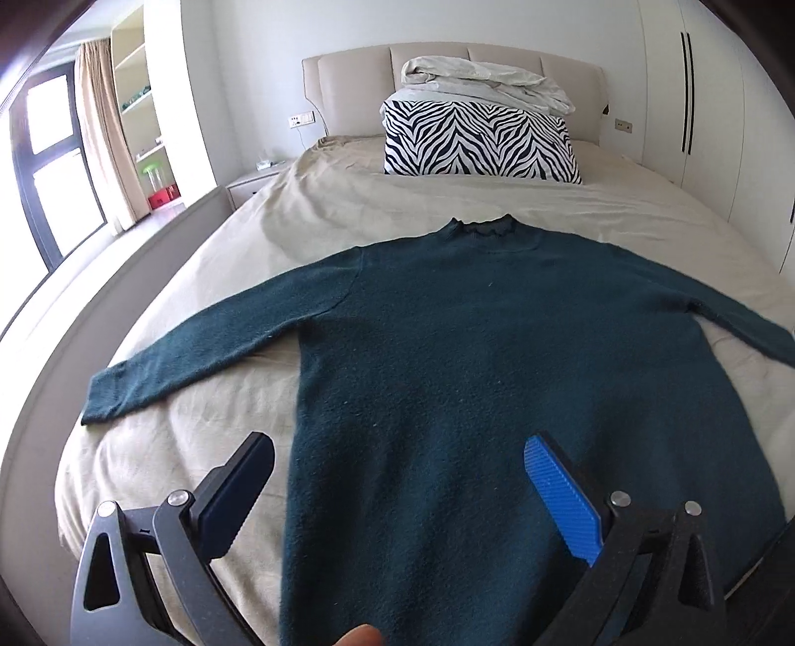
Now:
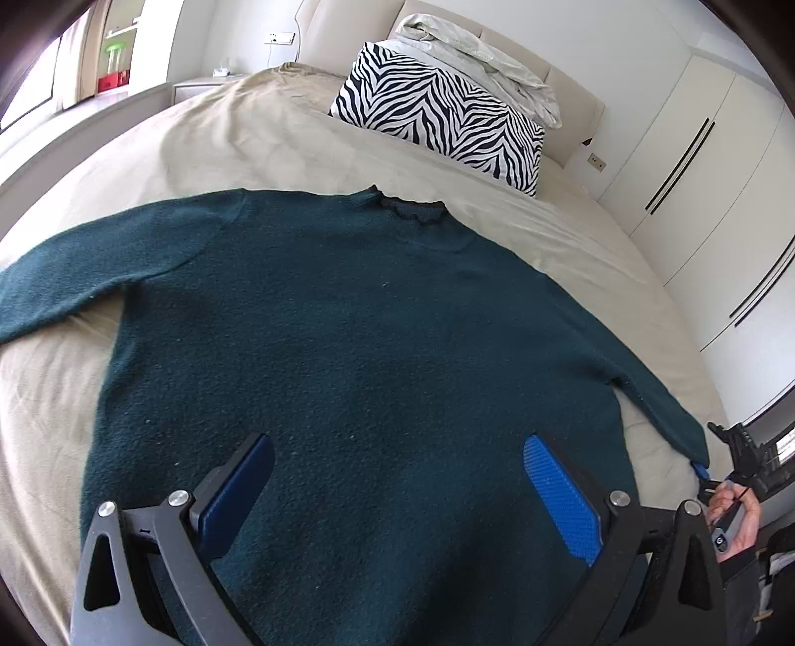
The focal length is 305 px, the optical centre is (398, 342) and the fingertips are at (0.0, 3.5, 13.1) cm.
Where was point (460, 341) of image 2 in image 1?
[557, 307]
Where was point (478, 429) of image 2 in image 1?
[587, 361]
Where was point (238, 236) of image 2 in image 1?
[371, 277]
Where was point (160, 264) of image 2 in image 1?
[319, 307]
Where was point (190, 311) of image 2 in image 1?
[358, 330]
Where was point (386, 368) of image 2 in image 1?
[510, 335]
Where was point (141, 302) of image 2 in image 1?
[315, 332]
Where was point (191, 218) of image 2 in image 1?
[328, 274]
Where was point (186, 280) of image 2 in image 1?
[346, 312]
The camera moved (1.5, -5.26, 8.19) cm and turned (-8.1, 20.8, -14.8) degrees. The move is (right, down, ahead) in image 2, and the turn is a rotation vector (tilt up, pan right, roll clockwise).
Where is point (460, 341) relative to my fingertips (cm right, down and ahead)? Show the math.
Same point in image 1: (557, 307)
Lens distortion: significant, but it mostly cancels in the depth
Without the rotation = (557, 307) rotated by (8.1, -20.8, 14.8) degrees = (445, 294)
Disparity in y = 294 − 341 = -47 px
Pixels from centre = 294 − 342 = -48 px
Depth = (focal length × move down − pixels from centre × move ahead) ÷ disparity = (305 × (-5.26) − (-48) × 8.19) ÷ (-47) = (-1604.3 − (-393.12)) ÷ (-47) = -1211.18 ÷ (-47) = 25.8 cm
Right of the camera = (x − centre x) × depth ÷ focal length = (460 − 398) × 25.8 ÷ 305 = 5.2 cm
Down from the camera = (y − centre y) × depth ÷ focal length = (341 − 342) × 25.8 ÷ 305 = -0.1 cm
From the fingertips = (right, down, depth) − fingertips = (5.2, -0.1, 25.8) − (0.0, 3.5, 13.1) = (5.2, -3.6, 12.7) cm
Between the fingers? no
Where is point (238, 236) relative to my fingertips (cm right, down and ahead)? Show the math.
Same point in image 1: (371, 277)
Lens distortion: too large to triangulate
Depth ≈ 23.1 cm
Right of the camera ≈ -14.2 cm
Down from the camera ≈ -9.4 cm
From the fingertips = (right, down, depth) − fingertips = (-14.2, -9.4, 23.1) − (0.0, 3.5, 13.1) = (-14.2, -12.9, 10.0) cm
Between the fingers? no
